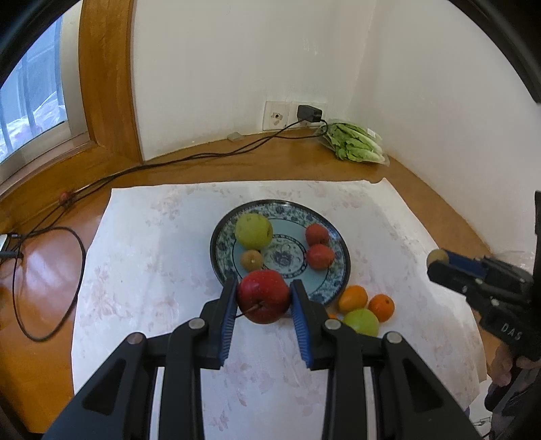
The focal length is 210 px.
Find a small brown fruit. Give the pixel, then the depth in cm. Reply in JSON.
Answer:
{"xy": [252, 260], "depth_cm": 22.2}

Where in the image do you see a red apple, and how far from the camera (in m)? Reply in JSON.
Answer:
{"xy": [263, 295], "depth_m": 0.102}

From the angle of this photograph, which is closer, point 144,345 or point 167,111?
point 144,345

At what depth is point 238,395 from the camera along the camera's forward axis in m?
0.15

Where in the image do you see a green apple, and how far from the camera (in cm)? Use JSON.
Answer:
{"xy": [361, 321], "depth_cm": 17.5}

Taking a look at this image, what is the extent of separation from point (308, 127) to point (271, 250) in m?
0.53

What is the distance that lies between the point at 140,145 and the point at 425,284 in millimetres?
602

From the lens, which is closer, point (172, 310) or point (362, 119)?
point (172, 310)

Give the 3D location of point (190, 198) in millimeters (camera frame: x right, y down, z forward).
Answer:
(-115, -56, 314)

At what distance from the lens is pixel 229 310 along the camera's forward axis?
9.4cm

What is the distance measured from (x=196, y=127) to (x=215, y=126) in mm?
50

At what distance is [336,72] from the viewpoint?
514 mm

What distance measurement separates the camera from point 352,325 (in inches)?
6.94

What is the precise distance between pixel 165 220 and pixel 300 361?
9.83 inches

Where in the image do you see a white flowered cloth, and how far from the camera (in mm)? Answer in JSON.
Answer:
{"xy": [152, 270], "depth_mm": 218}

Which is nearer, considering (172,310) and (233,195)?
(172,310)

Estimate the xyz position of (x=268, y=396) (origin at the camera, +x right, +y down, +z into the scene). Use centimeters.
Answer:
(0.5, 15.4, 15.0)

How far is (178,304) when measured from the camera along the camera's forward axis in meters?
0.20

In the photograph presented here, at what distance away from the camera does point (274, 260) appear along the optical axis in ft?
0.82

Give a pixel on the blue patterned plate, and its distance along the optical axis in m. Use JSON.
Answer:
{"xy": [338, 278], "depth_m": 0.237}

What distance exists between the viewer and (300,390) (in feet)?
0.52

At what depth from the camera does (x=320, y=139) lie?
509 millimetres
